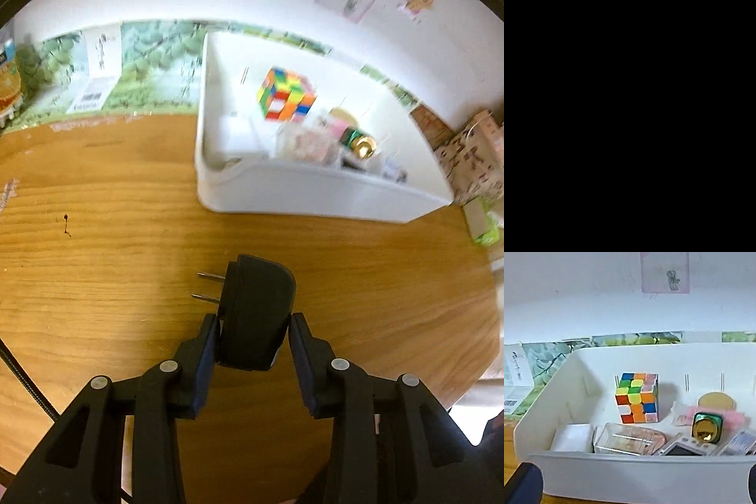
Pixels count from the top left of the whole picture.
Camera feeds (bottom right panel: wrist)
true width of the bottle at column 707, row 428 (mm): 38
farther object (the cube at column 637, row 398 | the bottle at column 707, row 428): cube
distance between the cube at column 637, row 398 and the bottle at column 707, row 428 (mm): 109
